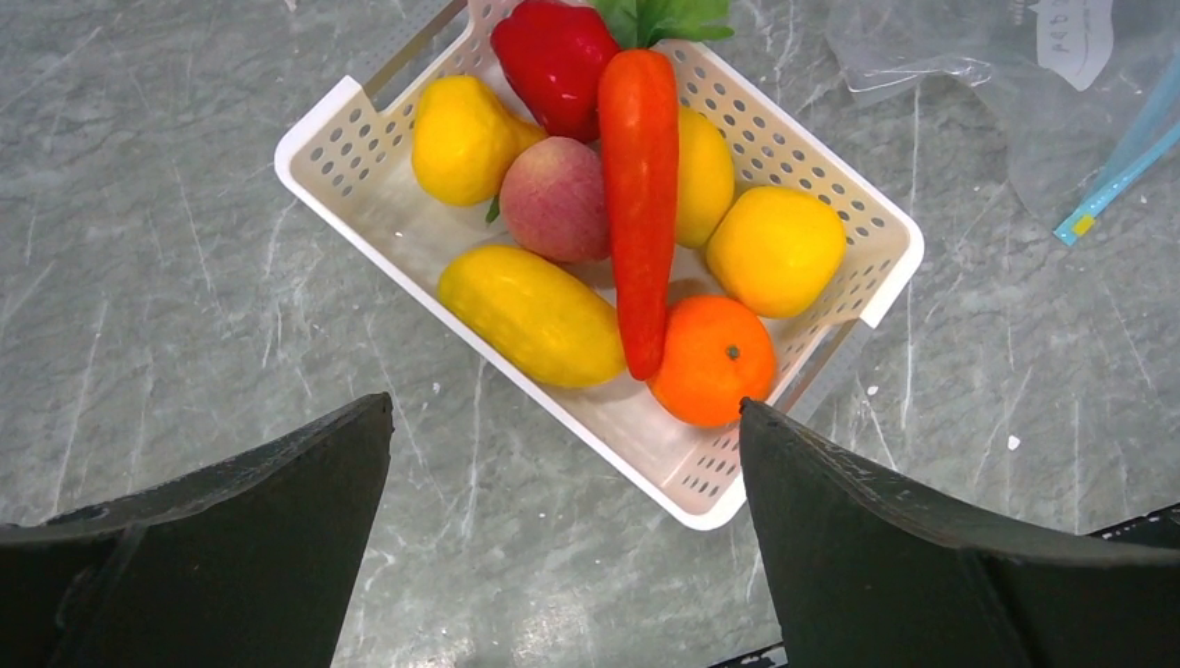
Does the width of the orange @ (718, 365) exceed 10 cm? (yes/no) No
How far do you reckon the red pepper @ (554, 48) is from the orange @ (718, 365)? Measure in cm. 19.9
